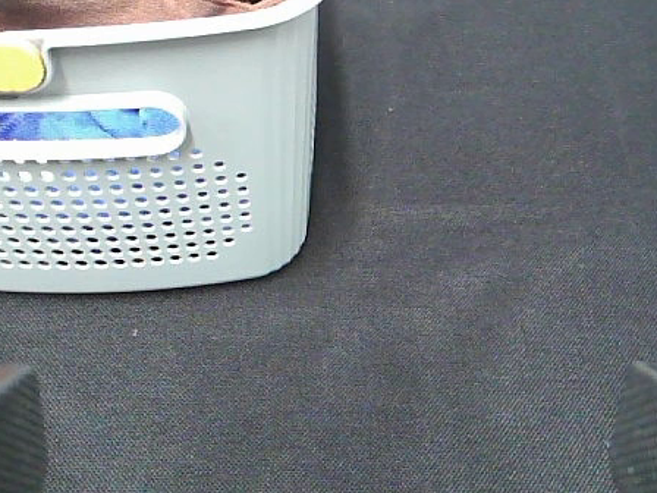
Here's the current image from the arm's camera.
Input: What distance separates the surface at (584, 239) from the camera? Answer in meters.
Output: 0.468
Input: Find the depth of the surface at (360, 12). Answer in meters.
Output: 0.625
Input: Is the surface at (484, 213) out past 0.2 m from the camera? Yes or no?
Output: Yes
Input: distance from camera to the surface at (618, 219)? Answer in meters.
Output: 0.480
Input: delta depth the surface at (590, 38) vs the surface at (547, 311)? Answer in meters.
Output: 0.176
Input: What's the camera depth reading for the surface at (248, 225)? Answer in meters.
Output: 0.397
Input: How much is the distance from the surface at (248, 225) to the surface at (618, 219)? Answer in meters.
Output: 0.250
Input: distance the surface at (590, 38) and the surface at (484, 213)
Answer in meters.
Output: 0.231
